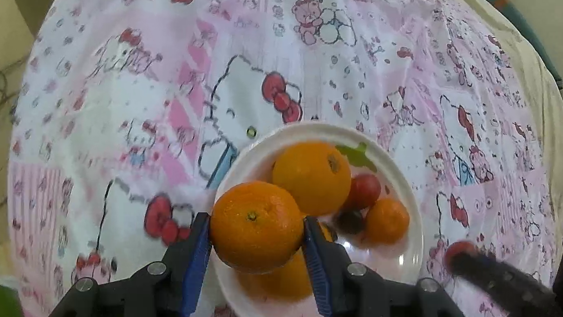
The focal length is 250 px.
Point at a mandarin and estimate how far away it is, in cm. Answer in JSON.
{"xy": [256, 226], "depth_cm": 10.2}
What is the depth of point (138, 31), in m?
0.20
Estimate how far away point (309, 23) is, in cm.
27.9
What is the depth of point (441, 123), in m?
0.28
